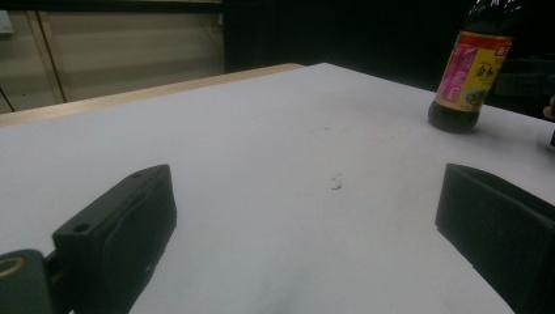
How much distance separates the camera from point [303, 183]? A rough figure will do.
Point [303, 183] is at a depth of 11 inches.

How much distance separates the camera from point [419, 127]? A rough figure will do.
Point [419, 127] is at a depth of 16 inches.

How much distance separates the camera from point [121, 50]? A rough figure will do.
Point [121, 50] is at a depth of 56 inches.

